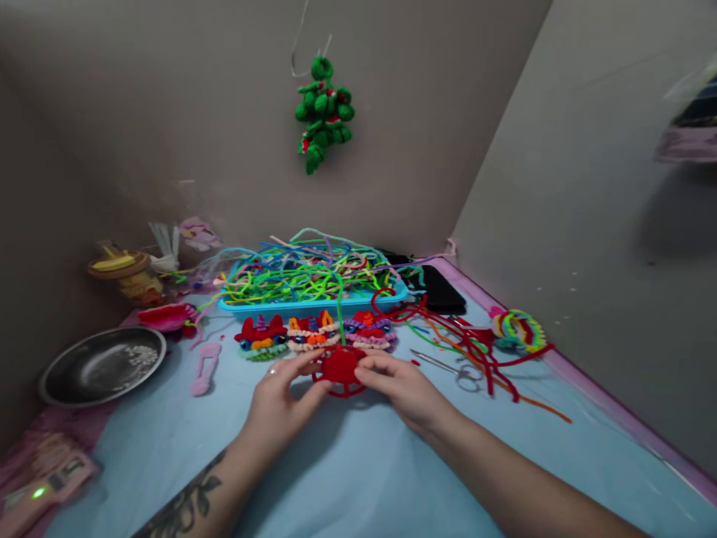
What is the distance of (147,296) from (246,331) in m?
0.234

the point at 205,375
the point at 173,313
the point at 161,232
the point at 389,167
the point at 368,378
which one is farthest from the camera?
the point at 389,167

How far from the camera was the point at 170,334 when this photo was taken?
0.397m

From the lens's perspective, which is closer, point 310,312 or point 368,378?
point 368,378

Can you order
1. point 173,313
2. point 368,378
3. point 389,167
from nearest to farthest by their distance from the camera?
point 368,378 → point 173,313 → point 389,167

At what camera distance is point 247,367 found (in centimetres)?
35.2

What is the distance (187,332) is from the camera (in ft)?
1.284

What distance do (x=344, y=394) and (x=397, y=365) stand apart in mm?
81

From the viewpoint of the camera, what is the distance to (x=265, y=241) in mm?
501

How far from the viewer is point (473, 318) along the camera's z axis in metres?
0.503

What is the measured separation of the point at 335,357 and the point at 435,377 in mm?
185

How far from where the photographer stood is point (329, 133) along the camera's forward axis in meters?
0.360

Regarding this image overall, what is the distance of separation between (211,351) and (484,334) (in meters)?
0.490

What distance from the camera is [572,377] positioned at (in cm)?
41.0

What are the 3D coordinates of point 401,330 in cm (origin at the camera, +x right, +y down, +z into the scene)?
(7.6, 15.3, 45.4)

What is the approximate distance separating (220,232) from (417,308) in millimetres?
464

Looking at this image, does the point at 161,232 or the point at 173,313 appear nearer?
the point at 173,313

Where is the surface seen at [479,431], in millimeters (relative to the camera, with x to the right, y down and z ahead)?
(117, 216, 259)

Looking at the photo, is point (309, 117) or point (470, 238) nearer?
point (309, 117)

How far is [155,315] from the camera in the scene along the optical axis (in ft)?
1.155

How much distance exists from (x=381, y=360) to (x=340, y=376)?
0.059 metres

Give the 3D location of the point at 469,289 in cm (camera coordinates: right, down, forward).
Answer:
(24.9, 6.3, 59.1)

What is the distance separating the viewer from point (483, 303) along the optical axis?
1.800 ft
